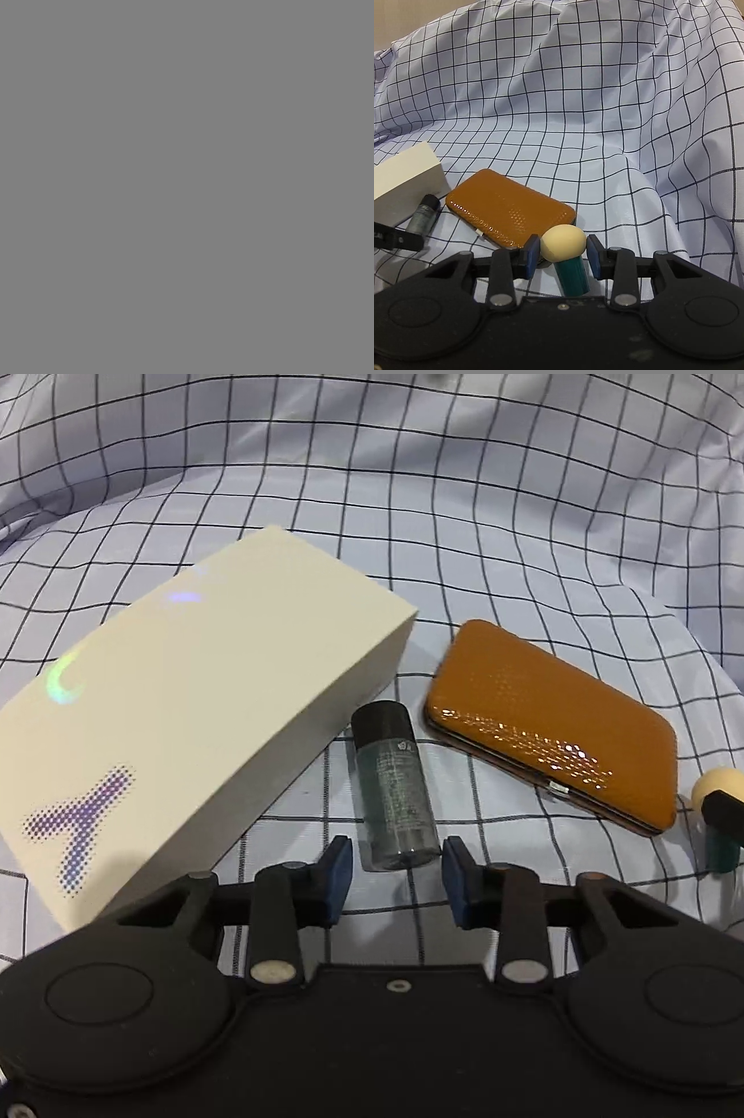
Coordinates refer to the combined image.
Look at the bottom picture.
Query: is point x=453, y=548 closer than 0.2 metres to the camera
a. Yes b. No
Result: b.
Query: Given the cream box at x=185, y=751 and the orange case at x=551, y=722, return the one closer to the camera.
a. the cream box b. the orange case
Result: a.
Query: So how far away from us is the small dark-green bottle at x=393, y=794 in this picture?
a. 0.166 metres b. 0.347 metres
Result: a.
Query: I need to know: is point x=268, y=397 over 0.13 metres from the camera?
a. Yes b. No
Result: a.
